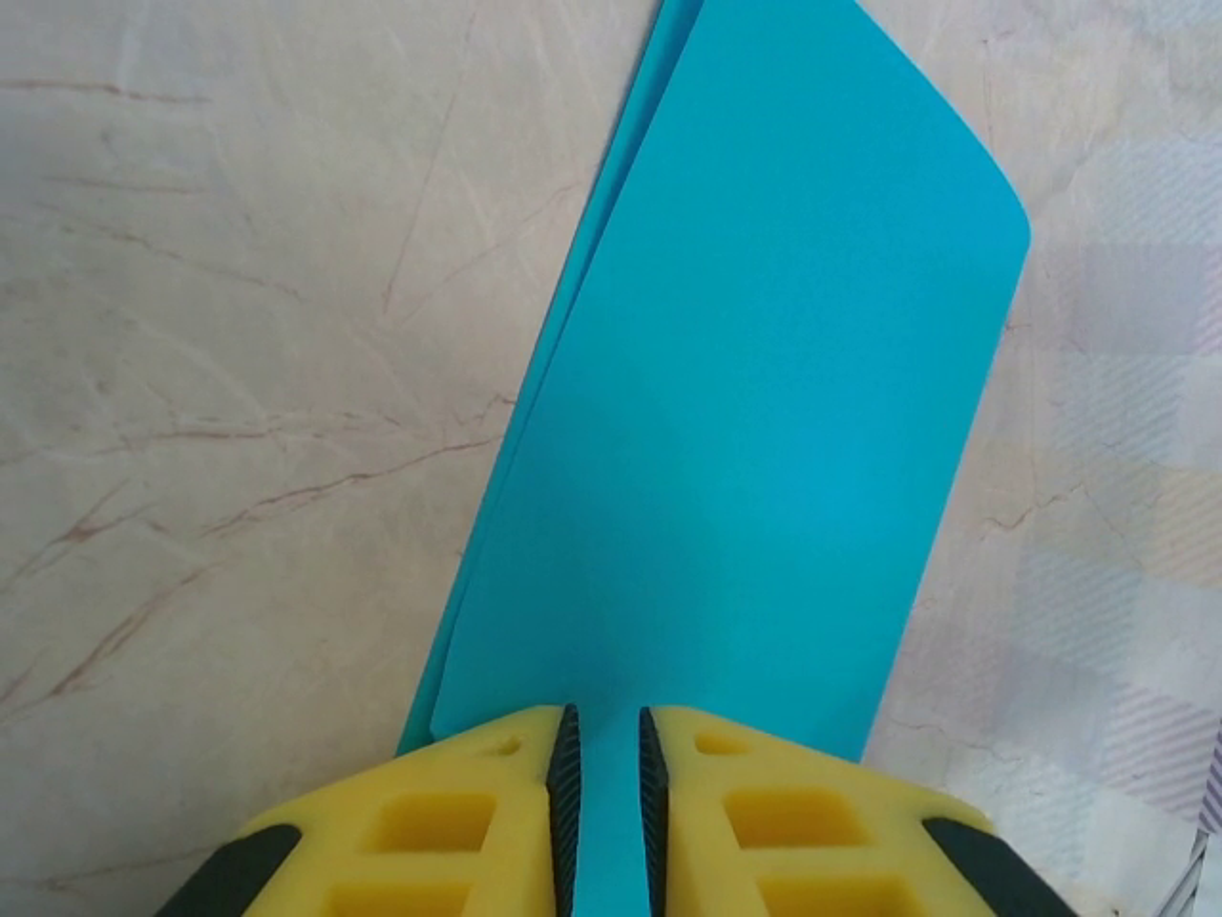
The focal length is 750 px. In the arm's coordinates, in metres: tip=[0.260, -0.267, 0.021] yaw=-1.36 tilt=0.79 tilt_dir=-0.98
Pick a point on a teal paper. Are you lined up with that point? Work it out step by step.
Teal paper: pixel (711, 524)
Where the gripper would land if lowered vertically: (586, 733)
Gap right in the image ≈ 0.022 m
Gap up in the image ≈ 0.023 m
Image right, in the arm's axes = (cos(yaw), sin(yaw)) = (cos(-1.36), sin(-1.36)) = (0.209, -0.978)
Image up, in the arm's axes = (-sin(yaw), cos(yaw)) = (0.978, 0.209)
Move = gap right × image right + gap up × image up = 0.022 × (0.209, -0.978) + 0.023 × (0.978, 0.209) = (0.027, -0.017) m
New position = tip + move = (0.260, -0.267) + (0.027, -0.017) = (0.287, -0.284) m
Length of the move = √(0.027² + (-0.017)²) = 0.032 m
Lined up (within 0.02 m)? 0.032 ≥ 0.02, so no
